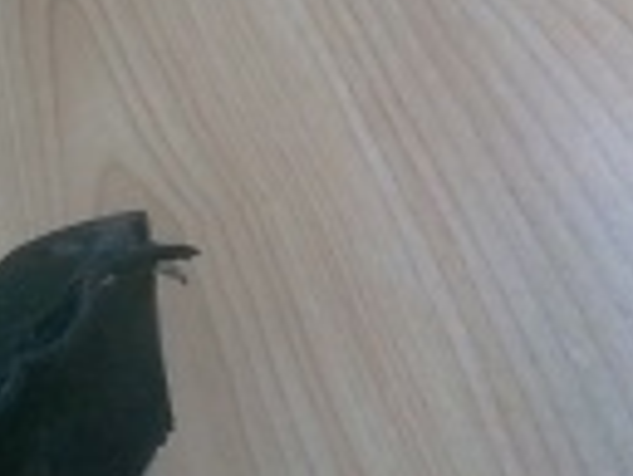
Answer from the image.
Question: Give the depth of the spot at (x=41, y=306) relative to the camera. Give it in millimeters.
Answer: It's about 82 mm away.

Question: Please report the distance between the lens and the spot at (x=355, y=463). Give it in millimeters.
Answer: It's about 192 mm away.

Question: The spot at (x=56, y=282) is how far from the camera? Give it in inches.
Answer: Somewhere near 3.4 in.

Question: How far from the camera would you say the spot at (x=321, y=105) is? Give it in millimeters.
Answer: Its depth is about 235 mm.

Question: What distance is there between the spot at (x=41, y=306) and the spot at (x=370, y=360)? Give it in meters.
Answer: It's about 0.124 m.

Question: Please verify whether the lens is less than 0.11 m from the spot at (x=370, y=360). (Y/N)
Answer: N

